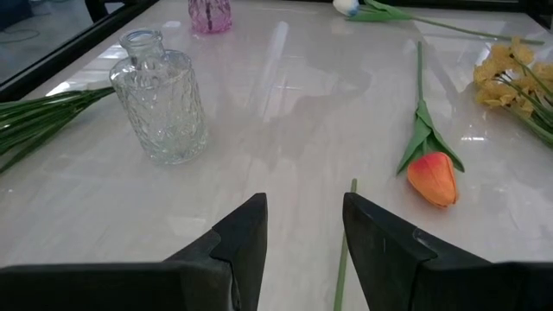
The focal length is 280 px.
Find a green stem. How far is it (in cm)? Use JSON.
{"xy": [486, 34], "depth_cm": 46.0}
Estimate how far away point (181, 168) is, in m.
0.26
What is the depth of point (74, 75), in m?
0.37
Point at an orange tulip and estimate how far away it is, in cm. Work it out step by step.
Location: (430, 176)
Edge pixels: (423, 155), (446, 207)
Size in the image = √((446 - 423)² + (207 - 155)²) = 57 px
True size ≈ 4.3 cm
Depth = focal length × true size / size in the image = 280 × 4.3 / 57 = 21.1 cm
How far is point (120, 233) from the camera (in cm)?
21.1
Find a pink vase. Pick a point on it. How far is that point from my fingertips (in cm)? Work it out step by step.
Where the fingertips would meet: at (304, 207), depth ≈ 11.0 cm
Pink vase: at (204, 25), depth ≈ 45.3 cm
Forward = object depth - fingertip depth = 45.3 - 11.0 = 34.3 cm
Right of the fingertips ≈ -13.1 cm
Down from the fingertips ≈ -23.6 cm
Total distance = √(forward² + right² + down²) = √(34.3² + (-13.1)² + (-23.6)²) = 43.6 cm
